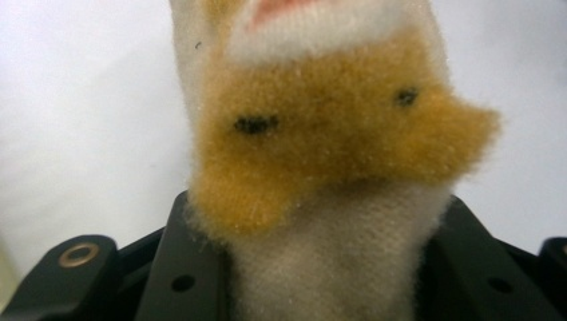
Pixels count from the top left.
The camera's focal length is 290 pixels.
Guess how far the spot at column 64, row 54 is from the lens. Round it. 22 centimetres.
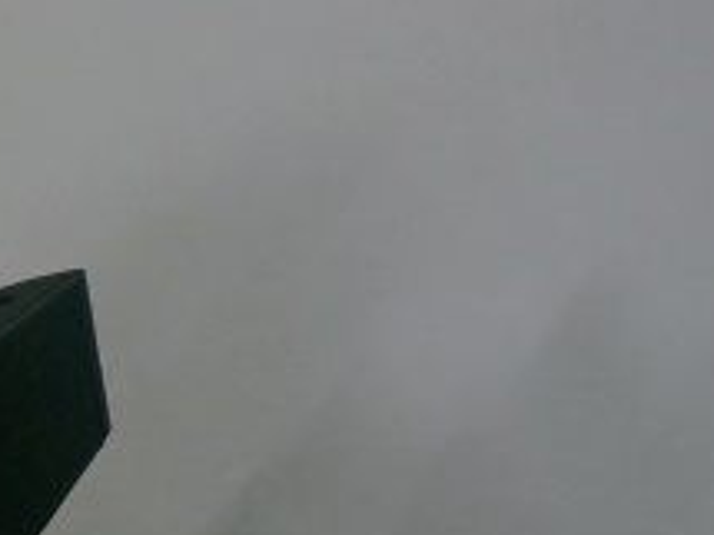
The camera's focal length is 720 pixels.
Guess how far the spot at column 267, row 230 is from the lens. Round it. 17 centimetres.
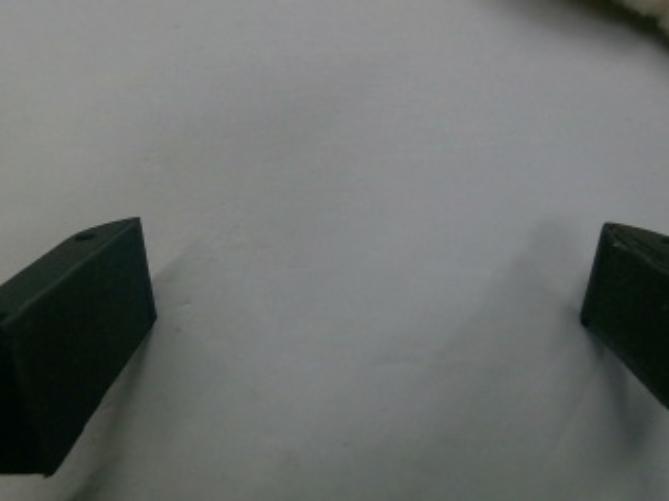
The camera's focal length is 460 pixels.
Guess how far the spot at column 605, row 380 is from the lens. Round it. 9 centimetres.
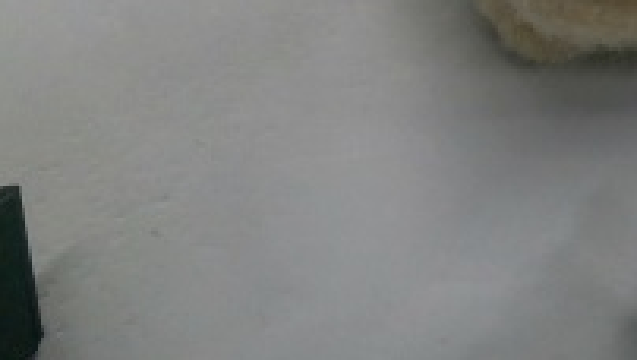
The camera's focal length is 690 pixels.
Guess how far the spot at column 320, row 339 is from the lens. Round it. 10 centimetres.
